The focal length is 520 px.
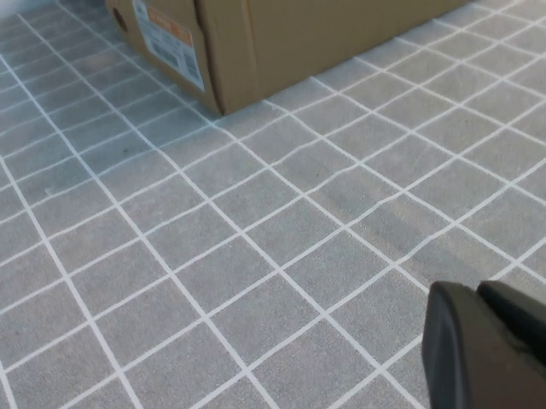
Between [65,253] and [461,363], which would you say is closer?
[461,363]

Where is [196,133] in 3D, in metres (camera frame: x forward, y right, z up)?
(0.399, -0.057, 0.064)

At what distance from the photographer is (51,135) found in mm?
423

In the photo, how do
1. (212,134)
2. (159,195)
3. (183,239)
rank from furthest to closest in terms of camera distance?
(212,134) → (159,195) → (183,239)

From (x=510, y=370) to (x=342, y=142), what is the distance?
0.980ft

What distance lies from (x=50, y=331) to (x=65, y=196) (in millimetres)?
116

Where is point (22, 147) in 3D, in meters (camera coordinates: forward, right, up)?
(0.414, -0.196, 0.054)

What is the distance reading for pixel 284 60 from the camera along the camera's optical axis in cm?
41.1

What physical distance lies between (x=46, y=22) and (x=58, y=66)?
0.130m

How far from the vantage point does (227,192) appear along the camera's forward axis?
1.125 feet

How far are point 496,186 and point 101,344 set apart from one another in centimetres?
24.3

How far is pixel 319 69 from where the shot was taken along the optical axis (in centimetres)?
43.8

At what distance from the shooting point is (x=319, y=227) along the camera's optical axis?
30.9 centimetres

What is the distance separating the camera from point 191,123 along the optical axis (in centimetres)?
41.0

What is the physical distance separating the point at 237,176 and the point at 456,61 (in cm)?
21.3

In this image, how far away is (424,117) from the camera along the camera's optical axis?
0.377m

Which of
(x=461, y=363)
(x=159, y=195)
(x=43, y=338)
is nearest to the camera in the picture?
(x=461, y=363)

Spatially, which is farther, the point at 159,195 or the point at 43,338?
the point at 159,195

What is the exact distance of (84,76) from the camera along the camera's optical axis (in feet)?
1.618

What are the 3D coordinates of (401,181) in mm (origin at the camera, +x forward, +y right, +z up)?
(329, 83, 22)

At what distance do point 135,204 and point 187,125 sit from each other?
0.092 meters

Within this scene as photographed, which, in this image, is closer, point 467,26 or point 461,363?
point 461,363

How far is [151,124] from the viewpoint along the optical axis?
16.37 inches
